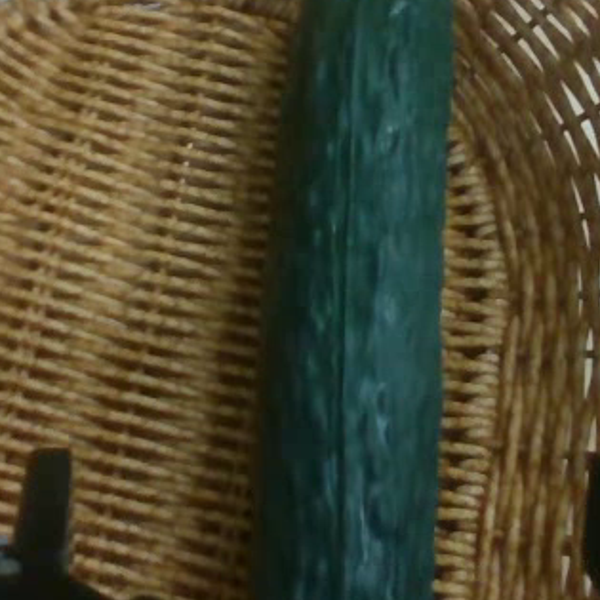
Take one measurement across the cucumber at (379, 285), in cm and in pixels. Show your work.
Physical size ≈ 3.6 cm
Opposite edges: (274, 282), (443, 288)
Size in pixels = sqrt((443 - 274)^2 + (288 - 282)^2) = 169 px
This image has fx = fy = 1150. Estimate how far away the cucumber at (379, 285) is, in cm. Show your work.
Distance = focal length * physical size / size in pixels = 1150 * 3.6 / 169 = 24.5 cm
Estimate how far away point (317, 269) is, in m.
0.246
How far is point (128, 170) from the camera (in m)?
0.298
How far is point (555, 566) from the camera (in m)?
0.249
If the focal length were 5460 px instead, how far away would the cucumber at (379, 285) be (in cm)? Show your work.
Distance = focal length * physical size / size in pixels = 5460 * 3.6 / 169 = 116.3 cm
